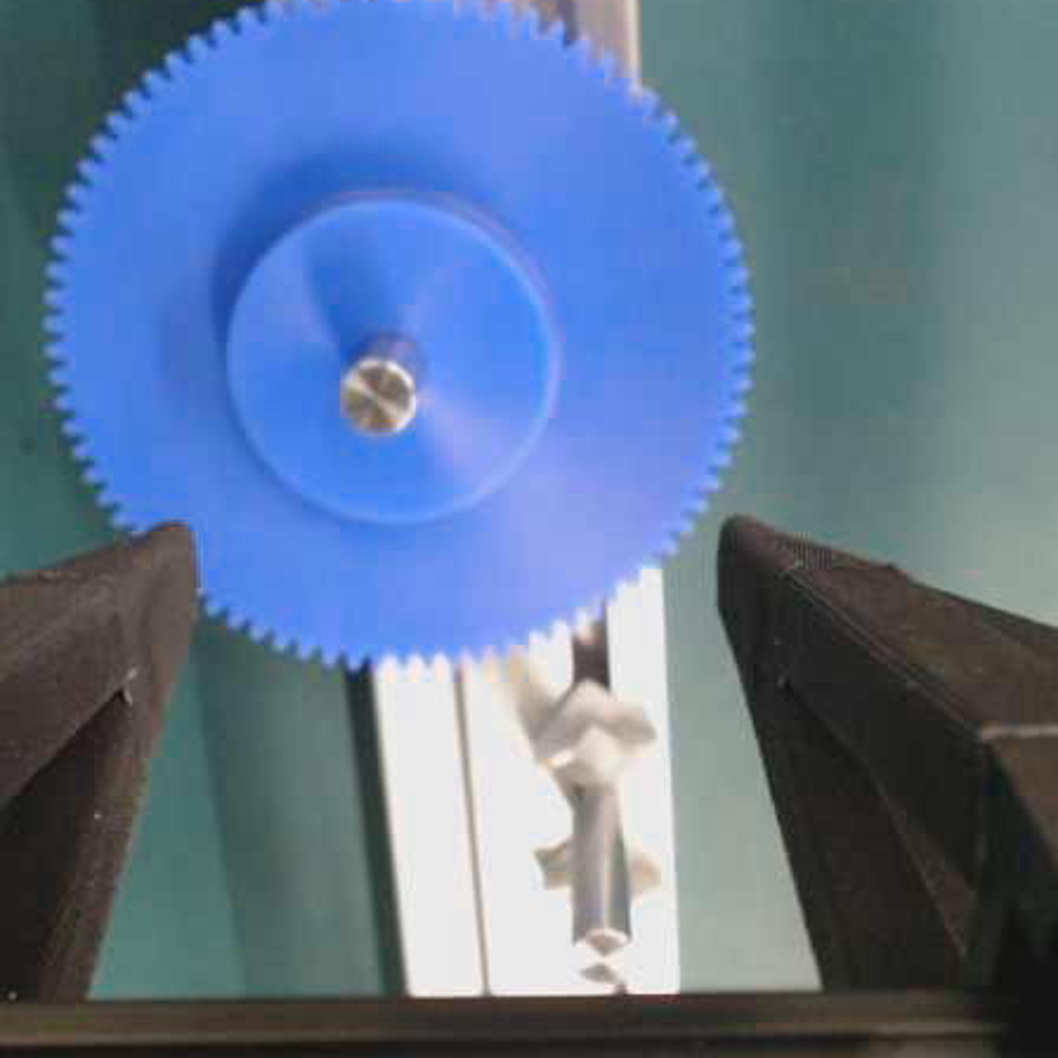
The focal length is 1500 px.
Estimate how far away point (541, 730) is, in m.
0.293
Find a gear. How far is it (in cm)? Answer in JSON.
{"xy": [400, 291], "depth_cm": 24.0}
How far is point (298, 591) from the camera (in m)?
0.265
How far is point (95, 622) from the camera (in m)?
0.132
